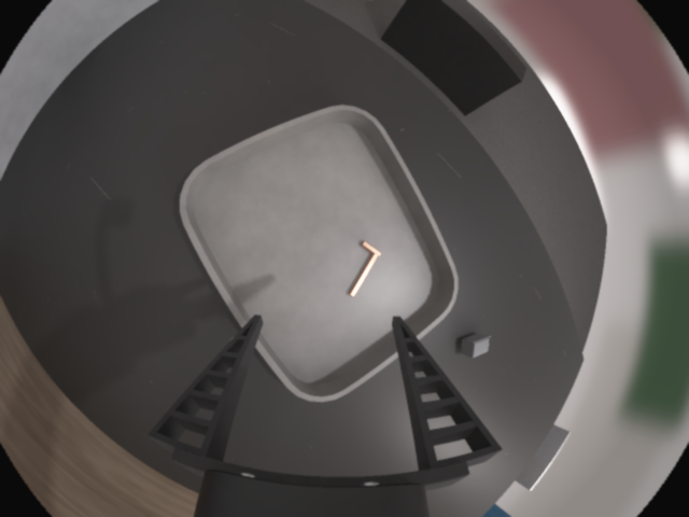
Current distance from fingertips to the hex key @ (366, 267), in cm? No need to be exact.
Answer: About 12cm.
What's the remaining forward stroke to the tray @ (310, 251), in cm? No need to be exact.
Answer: About 11cm.
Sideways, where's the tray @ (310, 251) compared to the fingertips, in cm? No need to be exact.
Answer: 2cm to the left.
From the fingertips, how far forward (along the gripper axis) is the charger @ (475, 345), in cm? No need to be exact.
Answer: About 9cm.
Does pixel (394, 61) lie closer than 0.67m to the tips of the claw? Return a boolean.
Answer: True
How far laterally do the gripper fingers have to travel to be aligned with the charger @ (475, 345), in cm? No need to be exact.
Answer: 19cm to the right.
